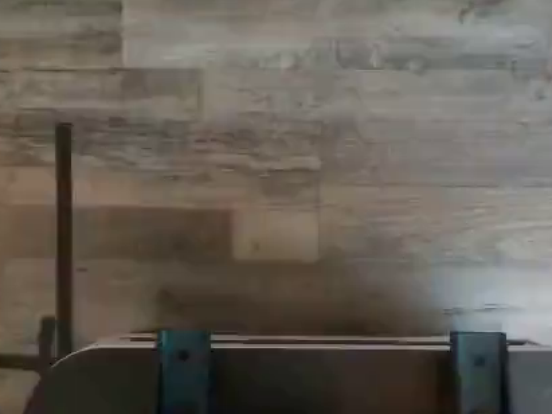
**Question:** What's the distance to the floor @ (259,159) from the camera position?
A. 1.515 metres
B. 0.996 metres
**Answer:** B

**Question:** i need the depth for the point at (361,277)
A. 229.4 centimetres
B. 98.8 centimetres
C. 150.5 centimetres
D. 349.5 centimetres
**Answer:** B

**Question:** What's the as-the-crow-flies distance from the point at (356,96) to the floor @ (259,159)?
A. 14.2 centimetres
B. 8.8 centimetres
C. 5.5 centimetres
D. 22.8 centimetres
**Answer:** A

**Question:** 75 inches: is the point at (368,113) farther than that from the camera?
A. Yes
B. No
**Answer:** B

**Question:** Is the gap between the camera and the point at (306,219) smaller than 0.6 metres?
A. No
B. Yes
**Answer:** A

